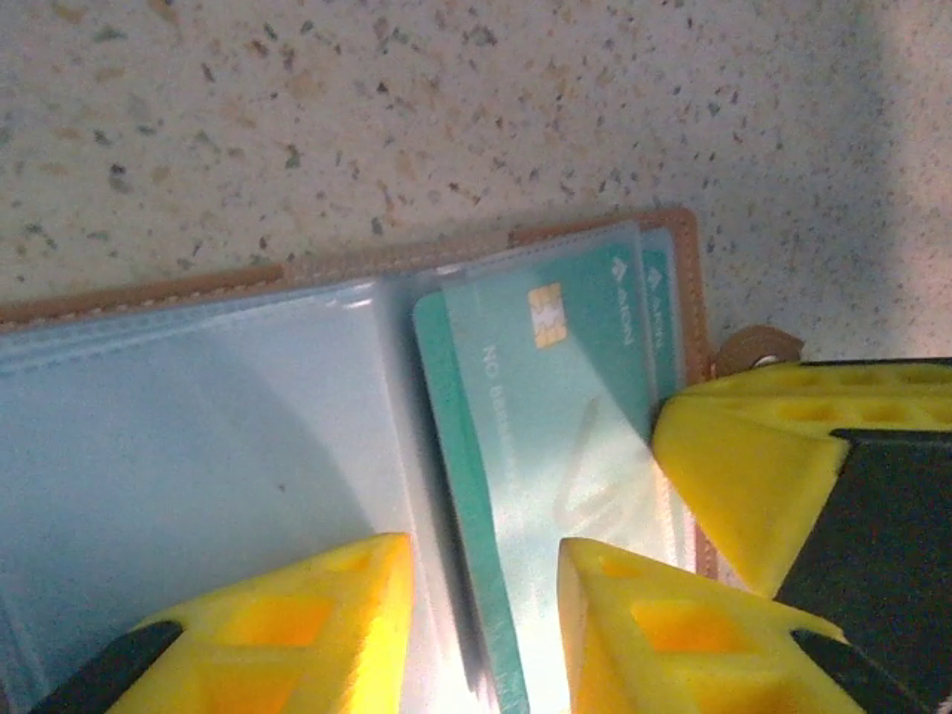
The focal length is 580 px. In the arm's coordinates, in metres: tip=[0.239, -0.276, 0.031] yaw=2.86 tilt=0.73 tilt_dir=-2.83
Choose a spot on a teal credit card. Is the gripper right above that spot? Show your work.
Teal credit card: at (540, 350)
Spot straight below the gripper: (451, 548)
Offset right in the picture ≈ 0.018 m
Offset up in the picture ≈ 0.033 m
Picture right, in the arm's axes = (cos(yaw), sin(yaw)) = (cos(2.86), sin(2.86)) = (-0.961, 0.278)
Picture up, in the arm's axes = (-sin(yaw), cos(yaw)) = (-0.278, -0.961)
Move = offset right * picture right + offset up * picture up = 0.018 * (-0.961, 0.278) + 0.033 * (-0.278, -0.961) = (-0.026, -0.027) m
Goal = tip + move = (0.239, -0.276) + (-0.026, -0.027) = (0.213, -0.303) m
Distance to move = sqrt((-0.026)^2 + (-0.027)^2) = 0.037 m
Lined up (within 0.02 m)? 0.037 >= 0.02, so no
